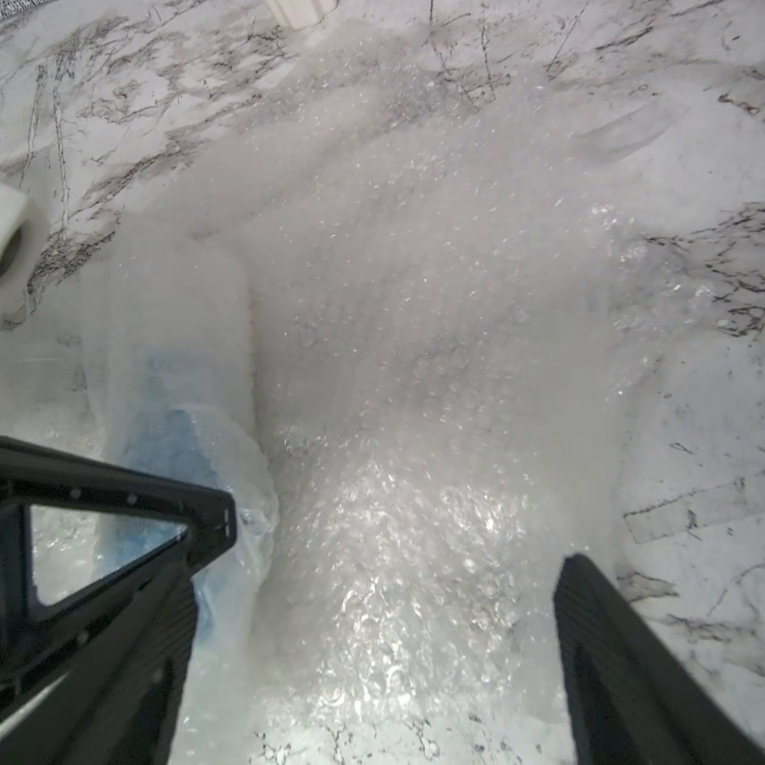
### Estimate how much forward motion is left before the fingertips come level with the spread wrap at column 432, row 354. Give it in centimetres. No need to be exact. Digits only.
16

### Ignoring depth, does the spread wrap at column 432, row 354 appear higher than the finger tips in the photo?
yes

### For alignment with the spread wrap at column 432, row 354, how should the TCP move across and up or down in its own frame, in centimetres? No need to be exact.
right 4 and down 4

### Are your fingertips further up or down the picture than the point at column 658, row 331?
down

